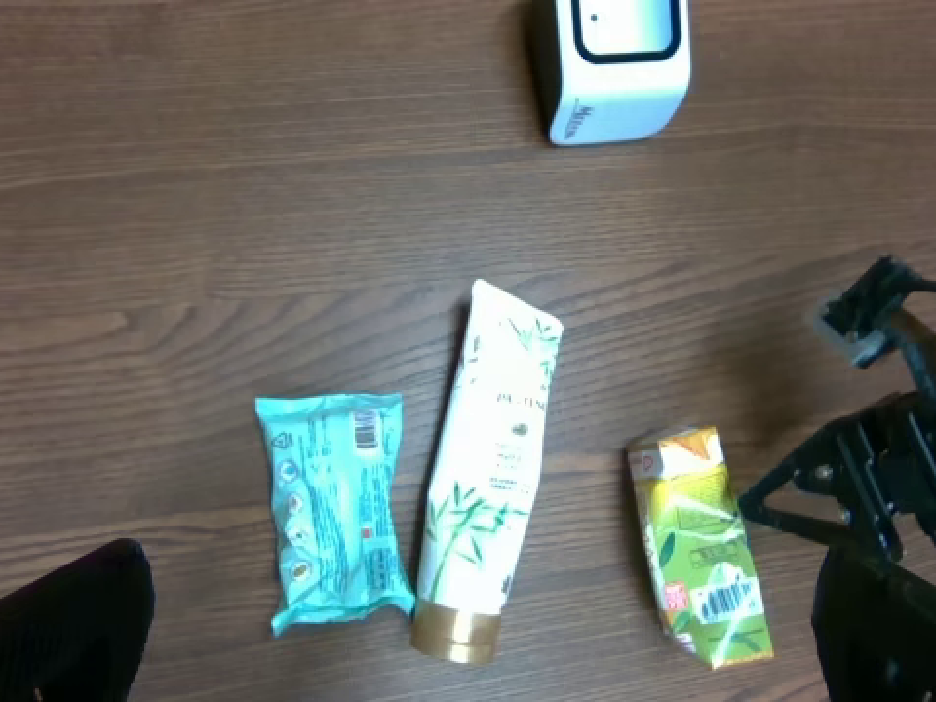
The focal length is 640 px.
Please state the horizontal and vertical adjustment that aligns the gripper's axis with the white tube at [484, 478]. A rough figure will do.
Move the gripper 1 centimetre to the right and 15 centimetres down.

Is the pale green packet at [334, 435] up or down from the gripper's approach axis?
Shift down.

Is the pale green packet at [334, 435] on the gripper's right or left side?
Left, that's it.

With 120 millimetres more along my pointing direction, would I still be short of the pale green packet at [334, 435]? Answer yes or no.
yes

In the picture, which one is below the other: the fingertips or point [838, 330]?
The fingertips appear below point [838, 330] in the picture.

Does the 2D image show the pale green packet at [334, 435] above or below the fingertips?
In the 2D image, the pale green packet at [334, 435] is above the fingertips.

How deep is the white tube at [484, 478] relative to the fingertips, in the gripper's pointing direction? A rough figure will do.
Estimated 22 centimetres.

